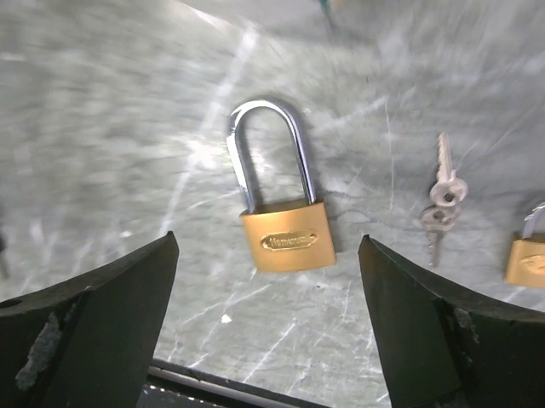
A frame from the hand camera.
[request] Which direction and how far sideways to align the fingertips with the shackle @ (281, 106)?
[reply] 0.6 cm to the right
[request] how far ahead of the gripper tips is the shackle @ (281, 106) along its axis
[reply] 9.1 cm
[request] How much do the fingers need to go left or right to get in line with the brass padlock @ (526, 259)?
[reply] 15.2 cm to the right
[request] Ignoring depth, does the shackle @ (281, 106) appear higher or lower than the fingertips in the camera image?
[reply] higher
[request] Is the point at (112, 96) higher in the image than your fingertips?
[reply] yes
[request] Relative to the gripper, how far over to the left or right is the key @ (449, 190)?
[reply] 10.6 cm to the right
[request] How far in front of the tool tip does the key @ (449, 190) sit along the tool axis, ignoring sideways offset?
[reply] 5.2 cm
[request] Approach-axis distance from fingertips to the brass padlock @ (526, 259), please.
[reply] 2.0 cm
